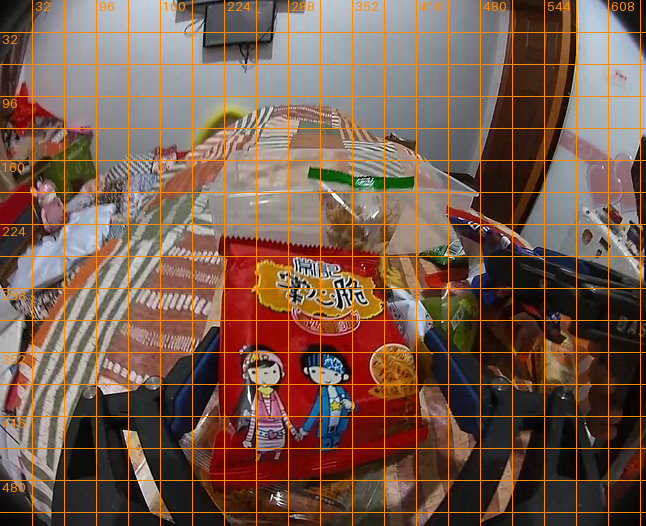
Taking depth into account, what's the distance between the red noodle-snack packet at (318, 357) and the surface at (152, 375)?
I get 13.0 cm.
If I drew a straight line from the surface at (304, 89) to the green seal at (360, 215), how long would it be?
That's roughly 154.9 cm.
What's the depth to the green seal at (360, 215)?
Close to 16.7 cm.
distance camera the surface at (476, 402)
I'd say 6.0 cm.
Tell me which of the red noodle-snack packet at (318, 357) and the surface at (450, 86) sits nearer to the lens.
I'd say the red noodle-snack packet at (318, 357).
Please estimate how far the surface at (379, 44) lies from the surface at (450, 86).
Best guess: 69.3 cm.
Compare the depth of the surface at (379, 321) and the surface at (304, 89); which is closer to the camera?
Pretty sure it's the surface at (379, 321).
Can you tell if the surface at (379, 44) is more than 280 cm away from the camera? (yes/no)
No
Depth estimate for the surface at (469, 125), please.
Looks like 174.5 cm.
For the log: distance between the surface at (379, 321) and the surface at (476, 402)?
Estimated: 6.2 cm.
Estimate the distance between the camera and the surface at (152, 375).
It's 13.5 cm away.
